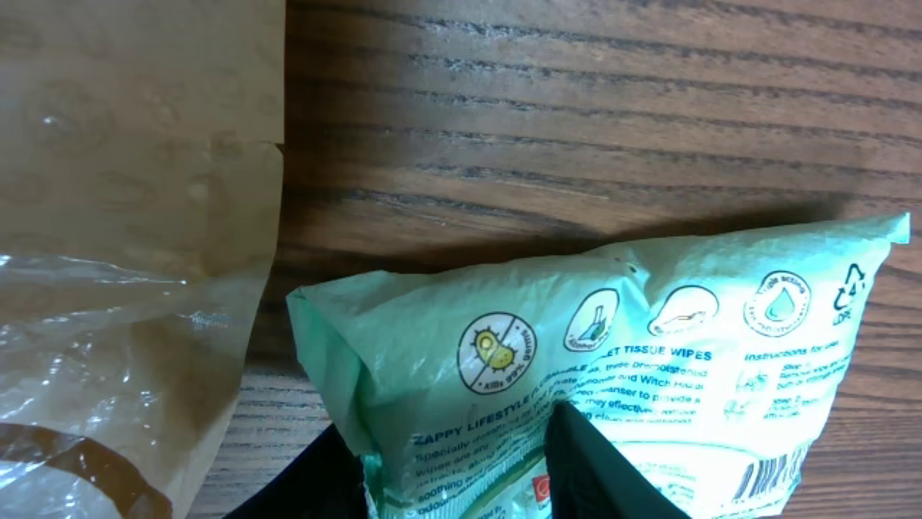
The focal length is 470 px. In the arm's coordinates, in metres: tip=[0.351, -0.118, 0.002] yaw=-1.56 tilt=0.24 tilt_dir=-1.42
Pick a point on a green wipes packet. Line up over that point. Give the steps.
Green wipes packet: at (686, 333)
Going straight down, the gripper lands at: (457, 425)
Gap right in the image ~ 0.039 m
Gap up in the image ~ 0.024 m
Image right, in the arm's axes = (cos(yaw), sin(yaw)) = (cos(-1.56), sin(-1.56)) = (0.011, -1.000)
Image up, in the arm's axes = (-sin(yaw), cos(yaw)) = (1.000, 0.011)
Move = gap right * image right + gap up * image up = 0.039 * (0.011, -1.000) + 0.024 * (1.000, 0.011) = (0.024, -0.039) m
Goal = tip + move = (0.351, -0.118) + (0.024, -0.039) = (0.375, -0.157) m
Length of the move = sqrt(0.024**2 + (-0.039)**2) = 0.046 m
Lined up already (within 0.02 m)? 0.046 >= 0.02, so no
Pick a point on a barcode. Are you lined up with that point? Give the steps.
Barcode: at (770, 473)
Going straight down, the gripper lands at: (457, 425)
Gap right in the image ~ 0.070 m
Gap up in the image ~ -0.017 m
Image right, in the arm's axes = (cos(yaw), sin(yaw)) = (cos(-1.56), sin(-1.56)) = (0.011, -1.000)
Image up, in the arm's axes = (-sin(yaw), cos(yaw)) = (1.000, 0.011)
Move = gap right * image right + gap up * image up = 0.070 * (0.011, -1.000) + (-0.017) * (1.000, 0.011) = (-0.016, -0.070) m
Goal = tip + move = (0.351, -0.118) + (-0.016, -0.070) = (0.335, -0.188) m
Length of the move = sqrt((-0.016)**2 + (-0.070)**2) = 0.072 m
Lined up (within 0.02 m)? 0.072 >= 0.02, so no
